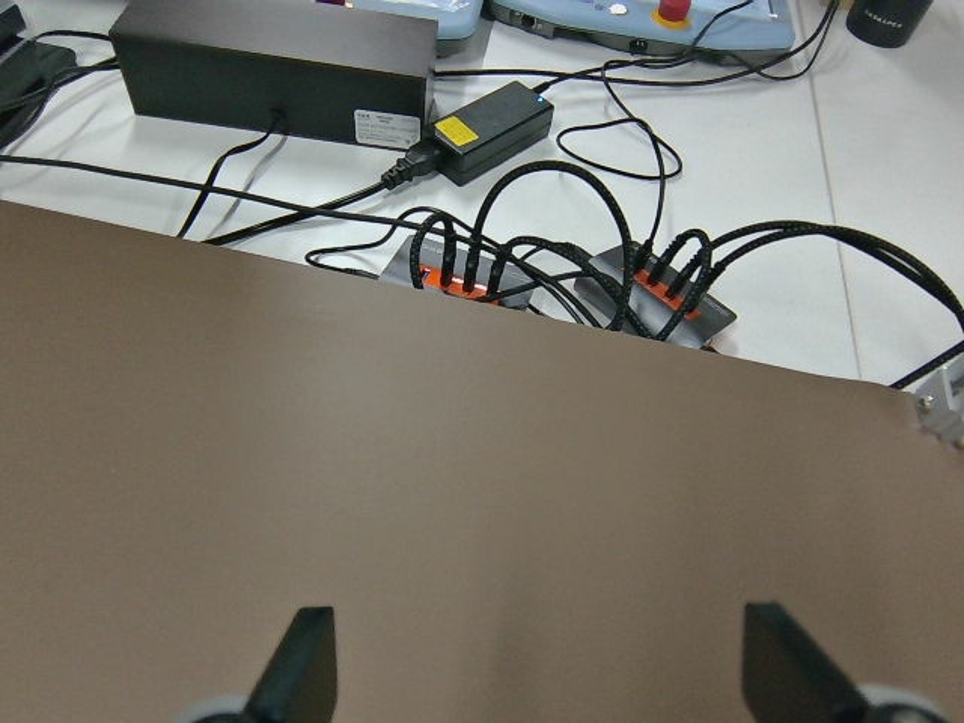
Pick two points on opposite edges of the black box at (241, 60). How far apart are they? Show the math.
Physical span ≈ 21.6 cm
Endpoints: (113, 43), (430, 85)
Span in the image = √((430 - 113)² + (85 - 43)²) = 320 px
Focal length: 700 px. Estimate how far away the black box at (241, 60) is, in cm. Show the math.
Distance = focal length × physical span / span in the image = 700 × 21.6 / 320 = 47.3 cm
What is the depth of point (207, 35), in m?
0.481
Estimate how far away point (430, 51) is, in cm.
50.9
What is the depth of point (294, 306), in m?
0.359
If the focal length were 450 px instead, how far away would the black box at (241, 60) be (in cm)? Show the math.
Distance = focal length × physical span / span in the image = 450 × 21.6 / 320 = 30.4 cm
